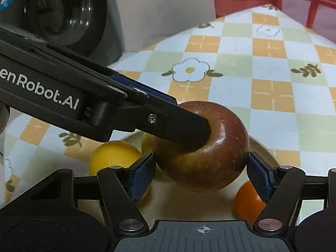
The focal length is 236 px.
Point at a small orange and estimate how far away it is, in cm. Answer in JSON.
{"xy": [248, 199], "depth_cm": 17.1}
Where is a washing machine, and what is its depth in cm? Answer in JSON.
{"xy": [64, 6], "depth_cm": 93.6}
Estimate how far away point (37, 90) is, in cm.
6.0
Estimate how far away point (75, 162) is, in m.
0.25
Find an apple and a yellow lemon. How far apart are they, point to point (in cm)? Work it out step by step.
Apple: at (208, 157), depth ≈ 12.2 cm
Yellow lemon: at (111, 156), depth ≈ 18.4 cm
Difference across the image ≈ 8.1 cm
Depth difference = 18.4 - 12.2 = 6.2 cm
Straight-line distance = √(difference across the image² + depth difference²) = √(8.1² + 6.2²) = 10.2 cm
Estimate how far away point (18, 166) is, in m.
0.25
